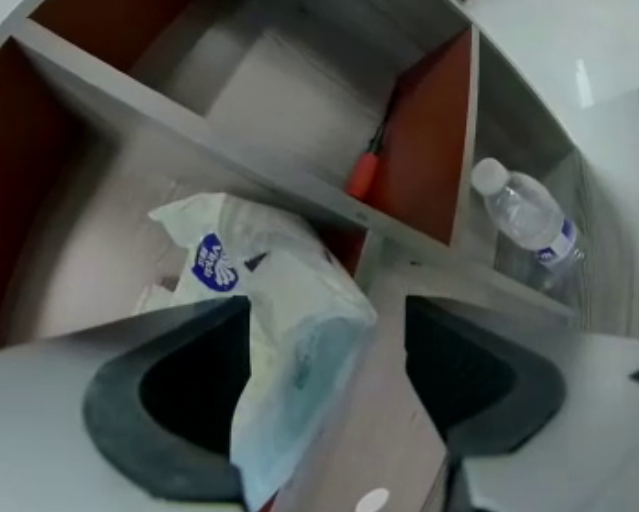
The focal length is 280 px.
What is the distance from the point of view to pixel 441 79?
0.222 metres

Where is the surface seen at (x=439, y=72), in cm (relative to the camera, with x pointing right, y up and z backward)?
(12.7, 18.4, -22.7)

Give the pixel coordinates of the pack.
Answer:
[280,290]

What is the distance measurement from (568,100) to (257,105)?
1.774 m

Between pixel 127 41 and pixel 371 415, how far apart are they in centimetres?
43.9

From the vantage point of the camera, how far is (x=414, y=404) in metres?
0.339

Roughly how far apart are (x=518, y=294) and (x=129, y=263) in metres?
0.322

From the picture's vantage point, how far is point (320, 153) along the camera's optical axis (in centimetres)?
26.9

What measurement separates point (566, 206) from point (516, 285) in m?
0.228

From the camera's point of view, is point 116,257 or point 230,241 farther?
point 116,257

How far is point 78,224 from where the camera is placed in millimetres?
185

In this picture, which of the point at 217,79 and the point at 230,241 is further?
the point at 217,79

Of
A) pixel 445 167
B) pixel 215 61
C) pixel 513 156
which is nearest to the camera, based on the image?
pixel 445 167

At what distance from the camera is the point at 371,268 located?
5.84 inches

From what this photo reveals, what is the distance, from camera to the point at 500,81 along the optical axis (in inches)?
9.85

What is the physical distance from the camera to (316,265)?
0.386 ft

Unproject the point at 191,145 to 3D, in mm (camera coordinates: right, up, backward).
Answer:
(-58, 46, -111)

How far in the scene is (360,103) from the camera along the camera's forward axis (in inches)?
11.24
